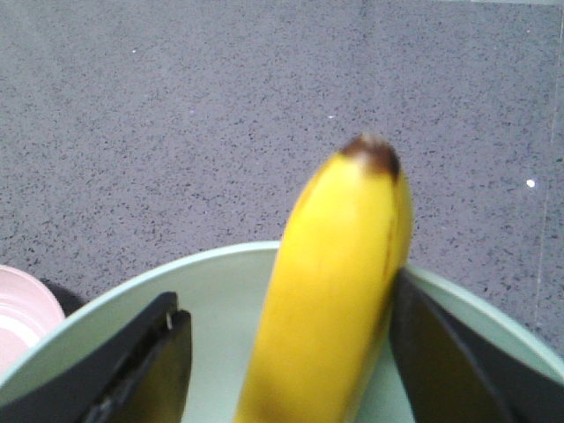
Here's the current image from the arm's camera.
**what depth is the point at [115, 229] at**
~30.6 cm

**As seen in the photo, which lies farther from the camera: the point at [293, 54] or the point at [418, 109]?**
the point at [293, 54]

**What's the camera depth reading for the point at [366, 161]?**
~11.8 cm

**Determine whether the point at [255, 213] or the point at [385, 86] is closer to the camera.**
the point at [255, 213]

**Determine whether the point at [178, 233] is positioned at a distance of less than 10 cm from the camera. Reply YES or NO.**
NO

**I want to know how far the point at [178, 233] is from the point at [255, 213].**
~5.4 cm

